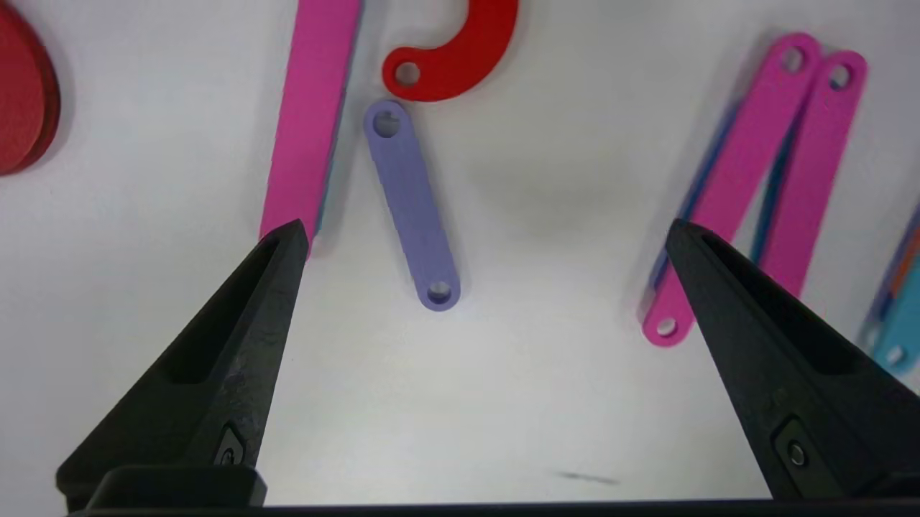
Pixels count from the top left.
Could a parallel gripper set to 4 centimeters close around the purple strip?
Yes.
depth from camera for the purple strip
18.5 centimeters.
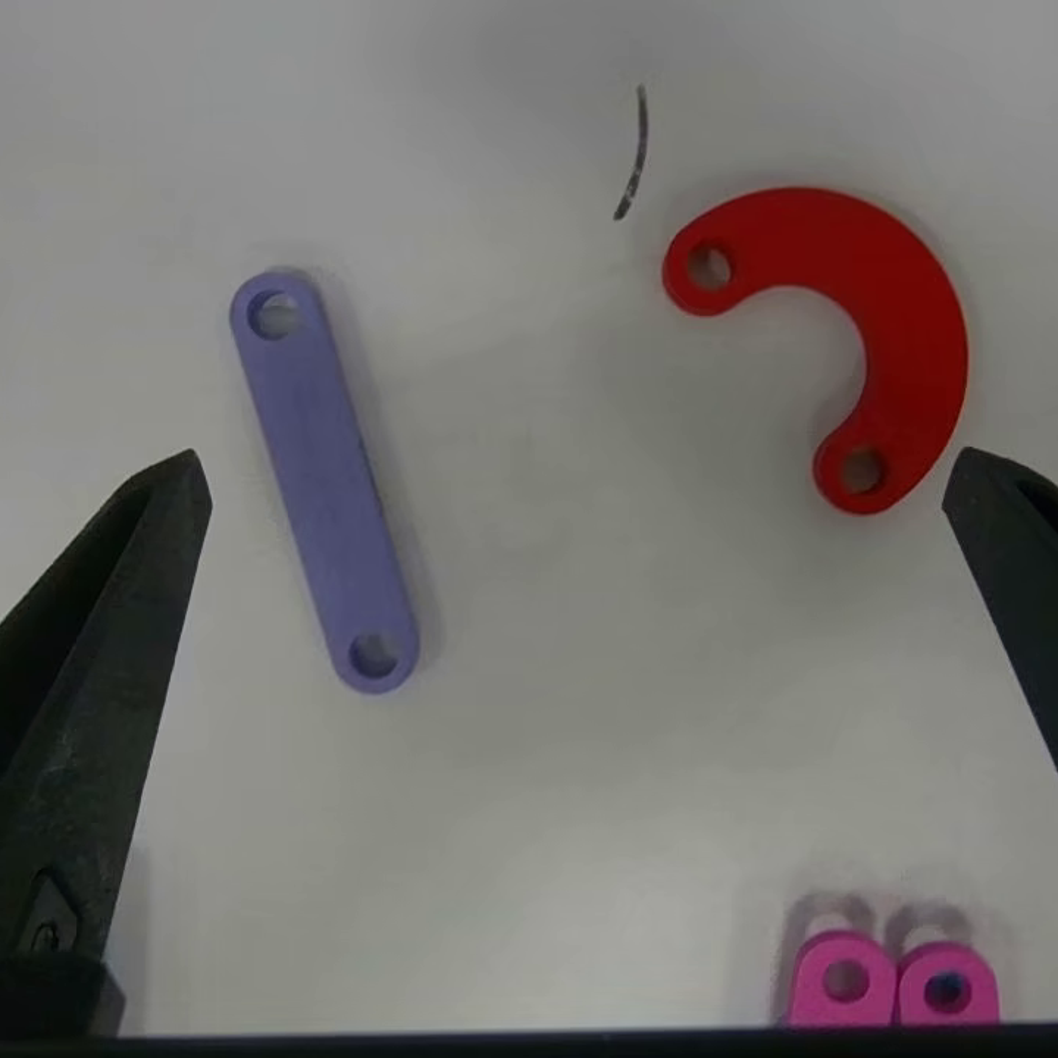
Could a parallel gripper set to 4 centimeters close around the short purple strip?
Yes.
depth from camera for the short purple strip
19.2 centimeters.
